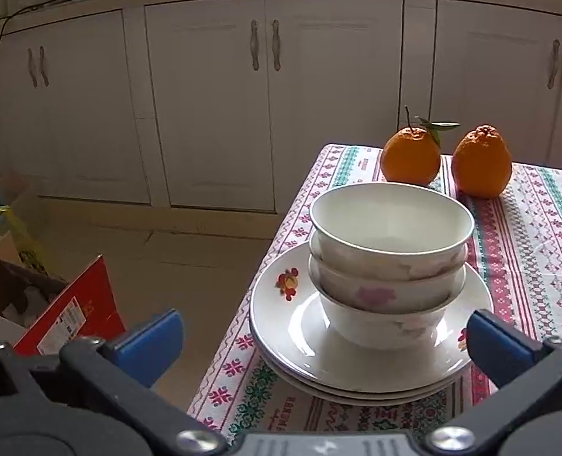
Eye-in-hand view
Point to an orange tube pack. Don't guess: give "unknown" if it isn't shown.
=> unknown
Estimate the camera's range to the spot at [223, 86].
=> About 1220 mm.
how far is the plates at [371, 358] from the spot at [465, 20] in real life
Don't guess: give "unknown" if it isn't shown.
=> About 1017 mm.
